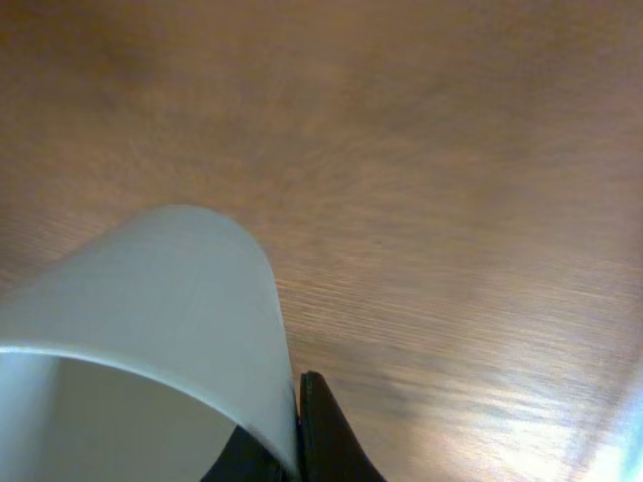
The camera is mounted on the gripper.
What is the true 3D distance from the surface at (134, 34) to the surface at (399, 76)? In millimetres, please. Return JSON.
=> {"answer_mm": 128}
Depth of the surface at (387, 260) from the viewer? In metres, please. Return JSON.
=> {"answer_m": 0.228}
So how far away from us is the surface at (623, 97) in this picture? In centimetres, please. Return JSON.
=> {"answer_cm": 20.4}
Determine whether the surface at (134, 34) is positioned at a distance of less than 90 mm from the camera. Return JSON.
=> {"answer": false}
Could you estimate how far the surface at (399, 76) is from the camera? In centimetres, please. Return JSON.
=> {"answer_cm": 20.5}
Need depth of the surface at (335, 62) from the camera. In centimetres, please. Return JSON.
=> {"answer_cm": 20.4}
